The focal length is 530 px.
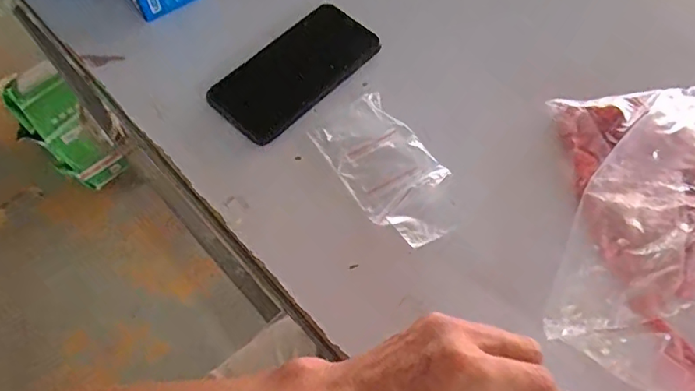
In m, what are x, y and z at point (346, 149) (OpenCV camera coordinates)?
(-0.001, -0.040, 0.454)

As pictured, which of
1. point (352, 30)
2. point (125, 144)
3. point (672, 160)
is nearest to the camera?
point (672, 160)

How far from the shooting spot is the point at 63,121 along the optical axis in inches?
49.93

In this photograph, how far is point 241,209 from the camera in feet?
1.41

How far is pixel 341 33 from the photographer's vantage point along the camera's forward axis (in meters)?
0.50

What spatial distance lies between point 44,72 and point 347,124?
1285 mm

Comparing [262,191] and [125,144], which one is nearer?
[262,191]

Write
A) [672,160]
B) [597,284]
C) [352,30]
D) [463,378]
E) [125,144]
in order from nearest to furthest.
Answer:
1. [463,378]
2. [597,284]
3. [672,160]
4. [352,30]
5. [125,144]

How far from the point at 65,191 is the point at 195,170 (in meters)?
1.06

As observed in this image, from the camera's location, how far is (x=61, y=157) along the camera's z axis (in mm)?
1241

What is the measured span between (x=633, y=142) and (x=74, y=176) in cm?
122.8

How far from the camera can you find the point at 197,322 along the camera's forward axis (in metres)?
1.31

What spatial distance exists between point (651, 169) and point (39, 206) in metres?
1.39

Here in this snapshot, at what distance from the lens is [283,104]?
0.48 metres

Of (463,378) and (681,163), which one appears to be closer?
(463,378)

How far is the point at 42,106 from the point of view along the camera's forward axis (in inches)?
52.25

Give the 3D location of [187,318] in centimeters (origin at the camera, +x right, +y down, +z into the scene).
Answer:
(-40.0, 30.9, 131.4)

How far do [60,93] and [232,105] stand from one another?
3.532 feet

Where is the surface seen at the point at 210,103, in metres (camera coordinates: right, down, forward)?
(-0.124, -0.084, 0.476)

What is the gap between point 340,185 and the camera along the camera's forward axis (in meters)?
0.44

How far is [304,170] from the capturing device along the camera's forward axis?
44.7 centimetres

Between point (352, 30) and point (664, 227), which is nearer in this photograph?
point (664, 227)

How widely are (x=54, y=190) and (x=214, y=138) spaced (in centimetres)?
106.3
